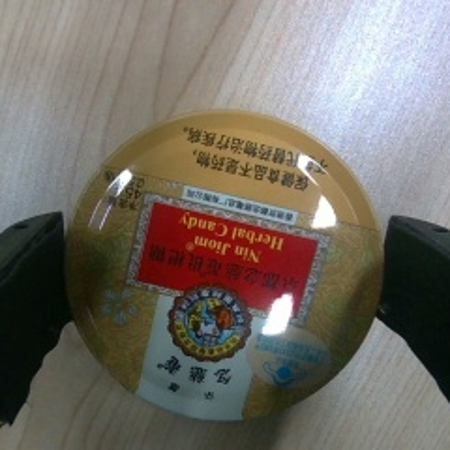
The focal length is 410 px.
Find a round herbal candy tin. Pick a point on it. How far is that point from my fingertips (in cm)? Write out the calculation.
Where the fingertips would meet: pixel (220, 252), depth ≈ 11.4 cm
Round herbal candy tin: pixel (225, 239), depth ≈ 8.1 cm
Forward = object depth - fingertip depth = 8.1 - 11.4 = -3.3 cm
Right of the fingertips ≈ -0.2 cm
Down from the fingertips ≈ -0.5 cm
Total distance = √(forward² + right² + down²) = √((-3.3)² + (-0.2)² + (-0.5)²) = 3.3 cm
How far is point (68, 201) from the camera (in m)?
0.111
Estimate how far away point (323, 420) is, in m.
0.117
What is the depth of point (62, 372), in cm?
11.9
